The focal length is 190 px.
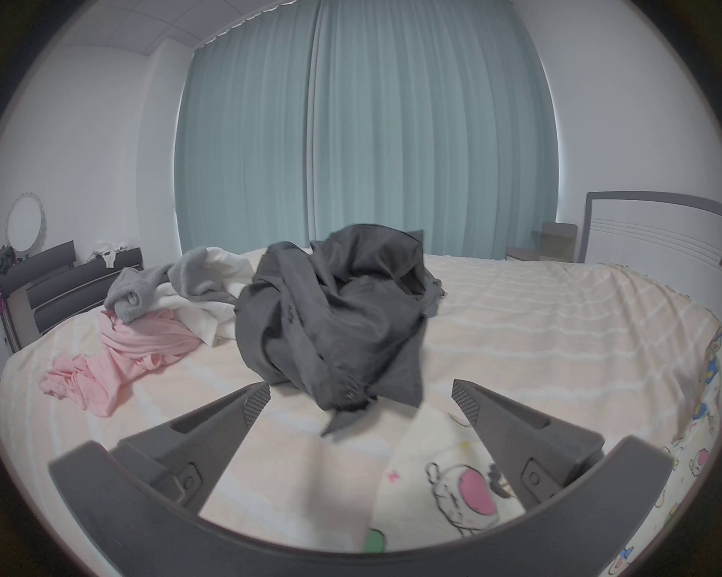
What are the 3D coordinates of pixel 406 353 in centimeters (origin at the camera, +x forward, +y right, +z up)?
(13.9, 3.5, -4.9)

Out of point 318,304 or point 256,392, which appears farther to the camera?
point 318,304

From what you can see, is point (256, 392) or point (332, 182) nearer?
point (256, 392)

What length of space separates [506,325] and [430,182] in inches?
42.54

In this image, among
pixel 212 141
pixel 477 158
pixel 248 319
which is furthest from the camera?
pixel 212 141

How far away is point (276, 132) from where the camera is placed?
110.0 cm

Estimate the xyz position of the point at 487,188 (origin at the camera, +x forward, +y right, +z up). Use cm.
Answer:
(100.9, 80.1, 63.2)

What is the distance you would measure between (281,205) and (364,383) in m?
1.45

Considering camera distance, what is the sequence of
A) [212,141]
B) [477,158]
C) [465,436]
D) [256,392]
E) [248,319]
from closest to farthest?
[256,392] → [465,436] → [248,319] → [477,158] → [212,141]

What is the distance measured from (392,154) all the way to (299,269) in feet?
4.01

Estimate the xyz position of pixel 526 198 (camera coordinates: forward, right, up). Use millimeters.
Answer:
(1006, 1143, 622)

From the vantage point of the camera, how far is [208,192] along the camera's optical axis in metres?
1.36

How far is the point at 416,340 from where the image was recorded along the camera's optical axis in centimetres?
15.3

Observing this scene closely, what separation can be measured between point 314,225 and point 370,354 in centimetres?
128.2

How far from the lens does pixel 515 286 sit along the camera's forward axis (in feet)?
1.54

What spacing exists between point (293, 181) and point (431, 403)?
4.763 ft

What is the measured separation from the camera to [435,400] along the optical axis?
162mm

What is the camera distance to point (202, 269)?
0.22m

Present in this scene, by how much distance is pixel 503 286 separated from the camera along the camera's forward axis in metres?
0.47

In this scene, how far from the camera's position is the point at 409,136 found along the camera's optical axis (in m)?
0.99

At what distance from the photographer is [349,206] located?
1214mm

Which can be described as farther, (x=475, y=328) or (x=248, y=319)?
(x=475, y=328)

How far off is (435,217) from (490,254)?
0.46 meters
